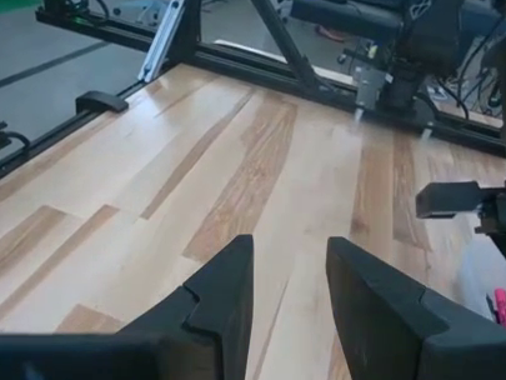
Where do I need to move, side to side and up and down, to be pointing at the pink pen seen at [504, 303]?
Right: 19.3 centimetres, down: 15.2 centimetres
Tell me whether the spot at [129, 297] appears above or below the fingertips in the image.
Below
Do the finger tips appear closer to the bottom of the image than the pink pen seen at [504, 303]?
No
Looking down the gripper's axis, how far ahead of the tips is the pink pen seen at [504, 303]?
About 17.7 centimetres
